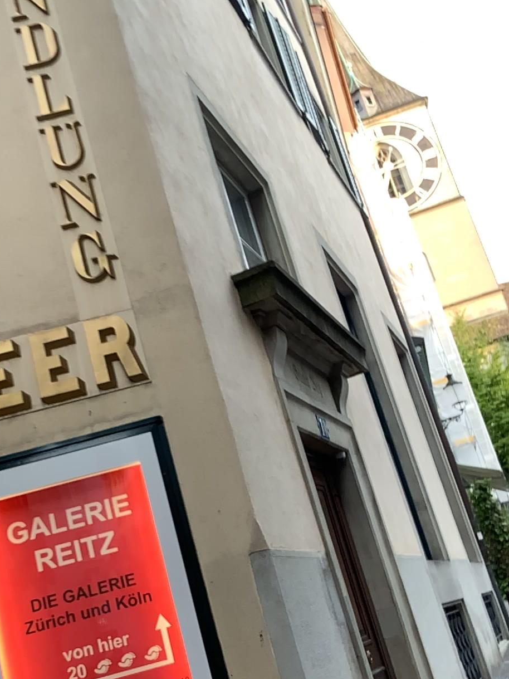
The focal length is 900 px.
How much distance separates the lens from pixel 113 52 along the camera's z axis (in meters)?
4.84

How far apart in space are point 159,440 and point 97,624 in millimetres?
846

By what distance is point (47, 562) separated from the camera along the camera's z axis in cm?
389

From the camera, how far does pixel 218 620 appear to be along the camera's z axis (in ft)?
12.2

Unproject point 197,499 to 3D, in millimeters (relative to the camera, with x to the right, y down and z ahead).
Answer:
(-250, 703, 3907)

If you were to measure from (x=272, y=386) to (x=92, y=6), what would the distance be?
229 cm

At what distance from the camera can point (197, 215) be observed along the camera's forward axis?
16.2ft

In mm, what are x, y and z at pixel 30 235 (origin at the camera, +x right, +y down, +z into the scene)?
(-1091, -503, 4341)

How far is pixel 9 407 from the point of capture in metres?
4.04

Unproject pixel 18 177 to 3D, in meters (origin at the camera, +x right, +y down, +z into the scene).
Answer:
(-1.18, -0.80, 4.44)

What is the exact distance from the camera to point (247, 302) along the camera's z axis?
4920mm

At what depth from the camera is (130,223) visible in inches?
172

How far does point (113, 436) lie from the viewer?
4.01 meters

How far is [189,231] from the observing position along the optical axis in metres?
4.71

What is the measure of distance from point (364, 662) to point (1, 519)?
211cm
